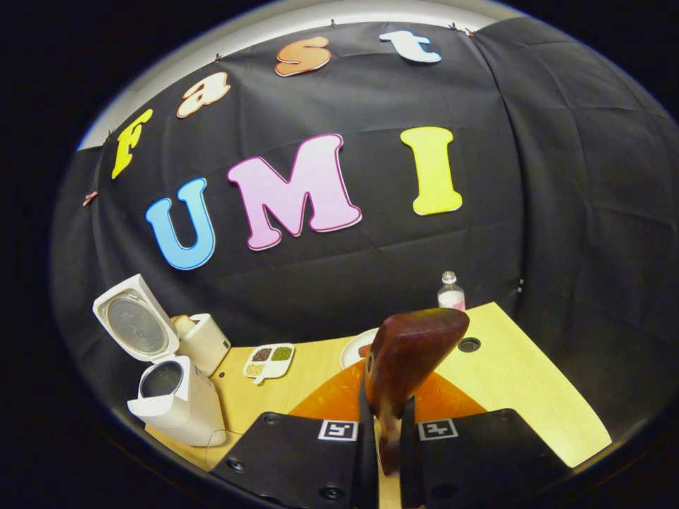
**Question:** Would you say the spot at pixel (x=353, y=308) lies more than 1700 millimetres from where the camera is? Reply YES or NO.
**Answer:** NO

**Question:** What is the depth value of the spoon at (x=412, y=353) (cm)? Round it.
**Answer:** Roughly 6 centimetres from the viewpoint.

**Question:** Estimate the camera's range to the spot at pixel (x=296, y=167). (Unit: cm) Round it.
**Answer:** About 60 centimetres.

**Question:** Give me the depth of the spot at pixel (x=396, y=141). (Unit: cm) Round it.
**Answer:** The spot at pixel (x=396, y=141) sits about 58 centimetres away.

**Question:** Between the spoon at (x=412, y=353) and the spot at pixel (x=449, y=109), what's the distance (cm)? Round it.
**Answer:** The distance is about 82 centimetres.

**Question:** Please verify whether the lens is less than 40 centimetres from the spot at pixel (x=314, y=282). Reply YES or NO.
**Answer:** NO

